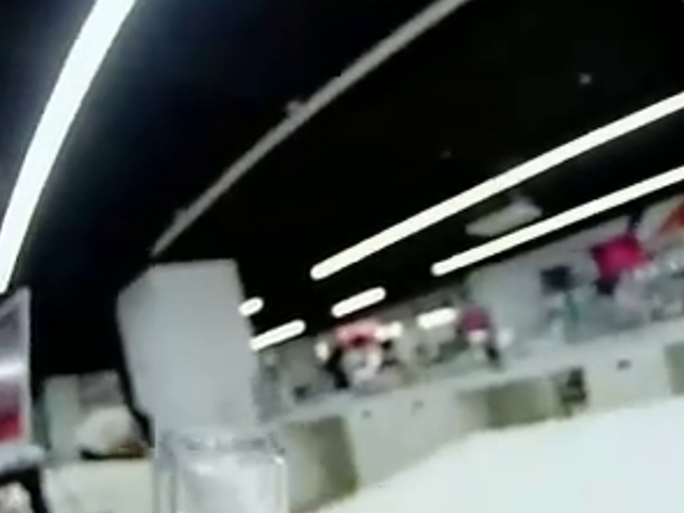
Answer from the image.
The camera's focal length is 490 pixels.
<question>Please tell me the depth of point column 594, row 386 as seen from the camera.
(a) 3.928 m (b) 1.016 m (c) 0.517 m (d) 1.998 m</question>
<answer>d</answer>
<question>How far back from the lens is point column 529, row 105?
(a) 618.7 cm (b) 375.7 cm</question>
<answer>b</answer>
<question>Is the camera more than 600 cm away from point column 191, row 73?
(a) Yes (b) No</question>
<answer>b</answer>
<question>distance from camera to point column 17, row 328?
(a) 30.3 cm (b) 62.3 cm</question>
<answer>b</answer>
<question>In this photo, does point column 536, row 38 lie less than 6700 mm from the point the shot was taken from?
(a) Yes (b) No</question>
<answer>a</answer>
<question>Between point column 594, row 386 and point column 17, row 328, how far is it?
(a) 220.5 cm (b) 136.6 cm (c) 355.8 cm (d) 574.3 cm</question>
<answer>a</answer>
